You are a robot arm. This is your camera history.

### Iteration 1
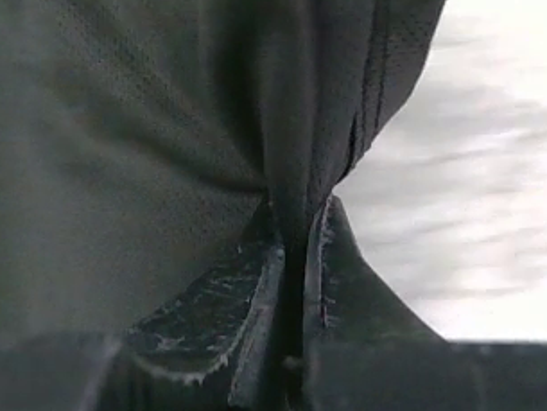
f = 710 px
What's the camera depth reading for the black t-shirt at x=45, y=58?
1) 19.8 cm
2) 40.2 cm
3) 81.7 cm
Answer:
1
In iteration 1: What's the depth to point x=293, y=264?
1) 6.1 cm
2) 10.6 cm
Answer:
2

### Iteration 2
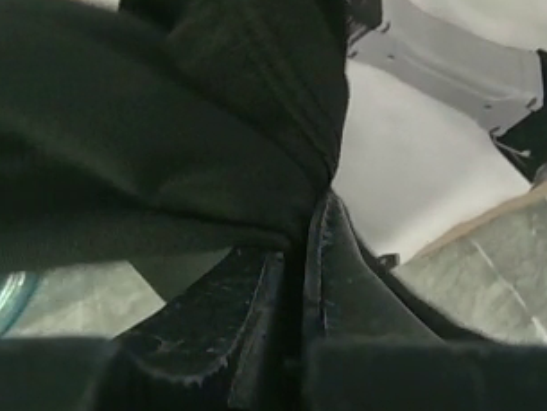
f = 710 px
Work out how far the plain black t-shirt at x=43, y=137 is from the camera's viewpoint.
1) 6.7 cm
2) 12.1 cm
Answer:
2
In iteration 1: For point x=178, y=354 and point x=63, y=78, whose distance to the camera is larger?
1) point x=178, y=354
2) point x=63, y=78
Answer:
2
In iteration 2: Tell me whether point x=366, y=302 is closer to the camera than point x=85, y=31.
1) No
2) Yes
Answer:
2
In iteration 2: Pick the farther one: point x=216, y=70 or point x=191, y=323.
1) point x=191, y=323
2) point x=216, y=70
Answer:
2
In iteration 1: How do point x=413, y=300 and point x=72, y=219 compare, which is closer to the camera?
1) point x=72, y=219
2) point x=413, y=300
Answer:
1
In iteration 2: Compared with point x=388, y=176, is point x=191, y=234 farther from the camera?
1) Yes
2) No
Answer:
2
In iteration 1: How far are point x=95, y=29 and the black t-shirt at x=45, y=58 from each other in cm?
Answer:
1.6 cm
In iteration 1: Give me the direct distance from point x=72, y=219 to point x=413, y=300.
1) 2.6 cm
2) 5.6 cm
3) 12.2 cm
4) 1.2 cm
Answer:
3
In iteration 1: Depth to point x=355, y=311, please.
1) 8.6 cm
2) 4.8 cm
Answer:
1
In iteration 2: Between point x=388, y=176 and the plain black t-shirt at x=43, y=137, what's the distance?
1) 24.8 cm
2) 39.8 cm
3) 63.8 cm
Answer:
1
